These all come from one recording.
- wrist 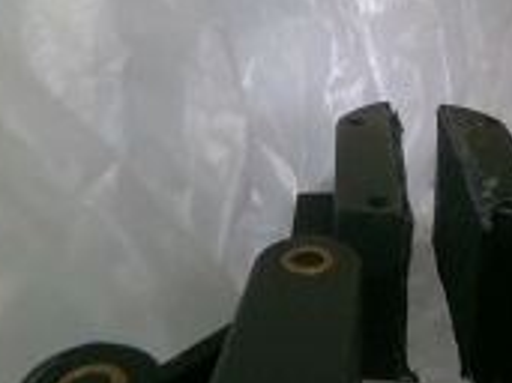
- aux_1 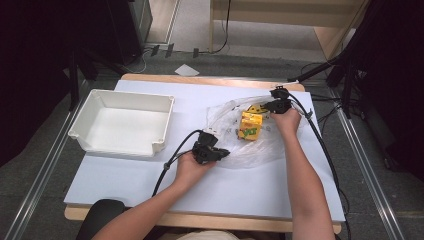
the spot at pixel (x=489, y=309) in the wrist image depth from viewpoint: 7.7 cm
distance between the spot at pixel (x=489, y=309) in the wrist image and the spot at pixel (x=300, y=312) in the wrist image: 2.6 cm
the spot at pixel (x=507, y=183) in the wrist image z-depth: 8.0 cm
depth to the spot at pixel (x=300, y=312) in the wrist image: 6.6 cm
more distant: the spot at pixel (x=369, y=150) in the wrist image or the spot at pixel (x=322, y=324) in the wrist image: the spot at pixel (x=369, y=150) in the wrist image
